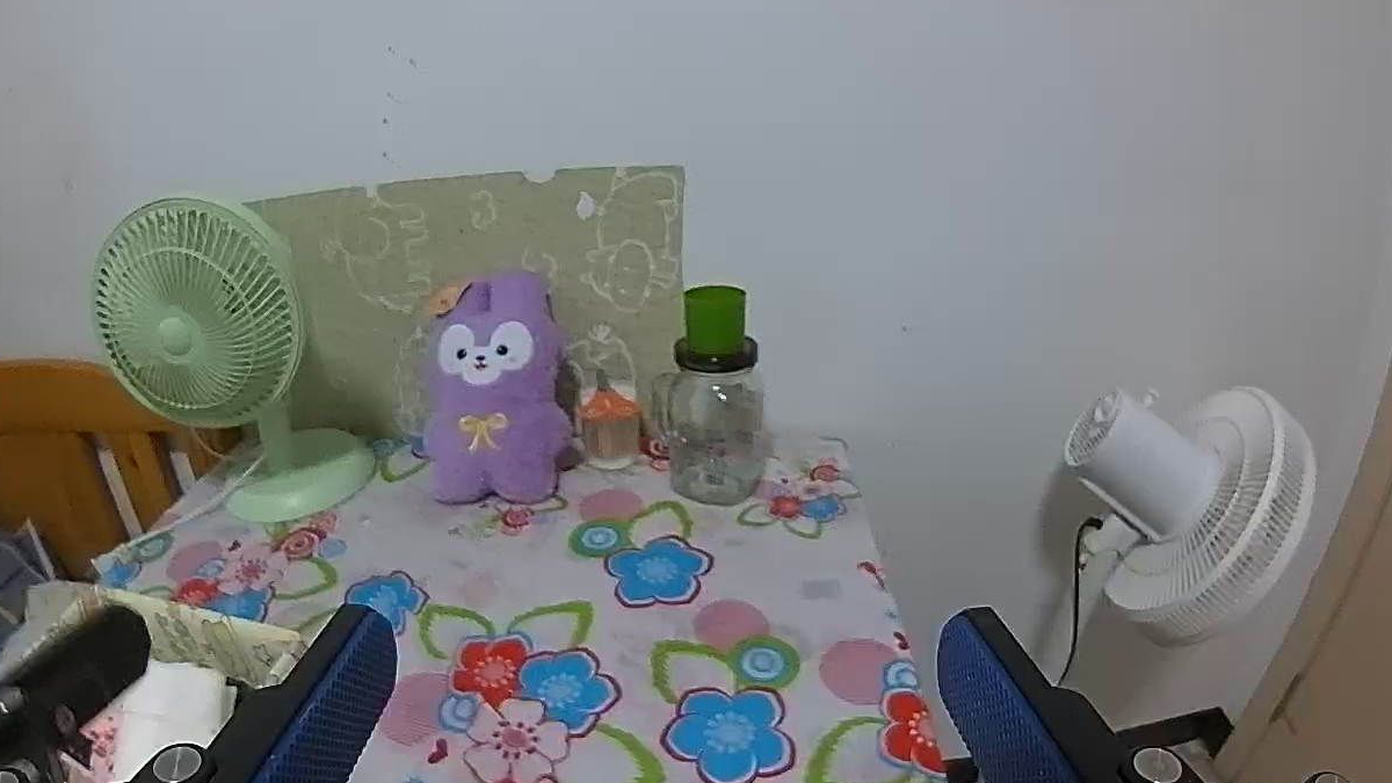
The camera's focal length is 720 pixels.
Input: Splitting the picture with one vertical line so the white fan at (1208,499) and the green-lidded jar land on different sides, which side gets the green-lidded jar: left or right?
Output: Left
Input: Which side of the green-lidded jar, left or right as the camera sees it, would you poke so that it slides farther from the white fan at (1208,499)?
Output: Right
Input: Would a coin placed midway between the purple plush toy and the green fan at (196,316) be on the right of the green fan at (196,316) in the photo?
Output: Yes
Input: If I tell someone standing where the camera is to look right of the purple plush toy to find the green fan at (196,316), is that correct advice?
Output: No
